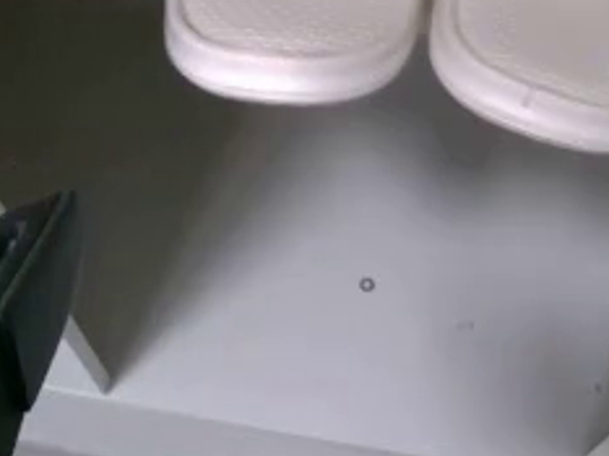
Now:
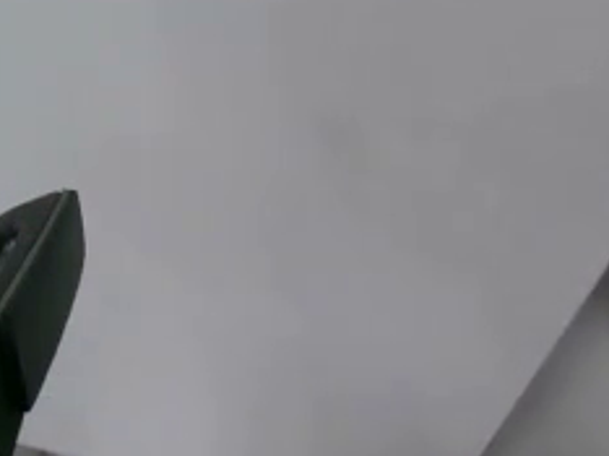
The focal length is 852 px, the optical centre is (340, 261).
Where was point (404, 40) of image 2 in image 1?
out of view
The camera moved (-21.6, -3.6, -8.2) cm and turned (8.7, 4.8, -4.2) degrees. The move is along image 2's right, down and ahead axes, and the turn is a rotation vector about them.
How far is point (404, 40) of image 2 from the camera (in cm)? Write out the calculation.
Match in image 1: out of view, so can't triangulate
Estimated depth ~ 20.1 cm
